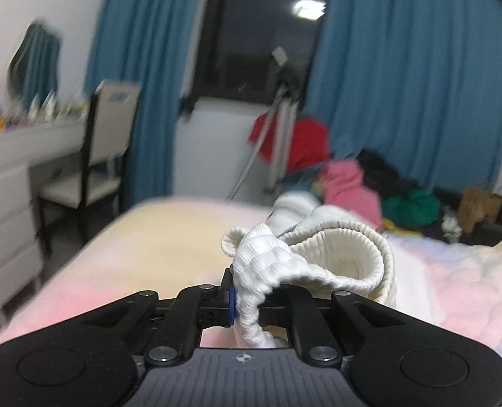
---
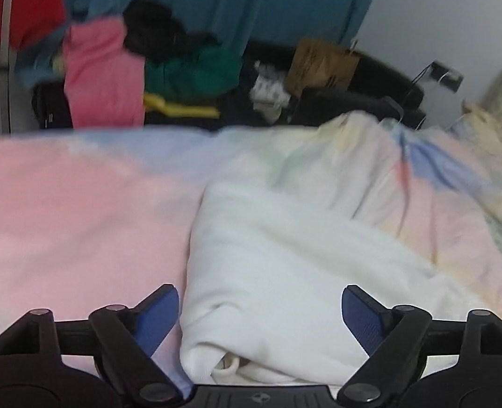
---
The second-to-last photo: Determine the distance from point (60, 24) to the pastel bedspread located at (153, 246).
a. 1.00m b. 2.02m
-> b
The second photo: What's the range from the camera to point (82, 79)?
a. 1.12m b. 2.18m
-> a
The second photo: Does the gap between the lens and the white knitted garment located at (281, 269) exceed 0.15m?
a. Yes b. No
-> a
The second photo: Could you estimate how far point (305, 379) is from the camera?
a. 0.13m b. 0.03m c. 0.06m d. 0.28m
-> d
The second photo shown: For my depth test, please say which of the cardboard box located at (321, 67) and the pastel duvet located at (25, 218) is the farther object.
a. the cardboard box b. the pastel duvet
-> a
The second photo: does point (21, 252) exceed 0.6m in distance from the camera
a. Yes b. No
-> b
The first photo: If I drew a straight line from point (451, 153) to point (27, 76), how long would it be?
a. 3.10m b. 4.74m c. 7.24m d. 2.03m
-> a
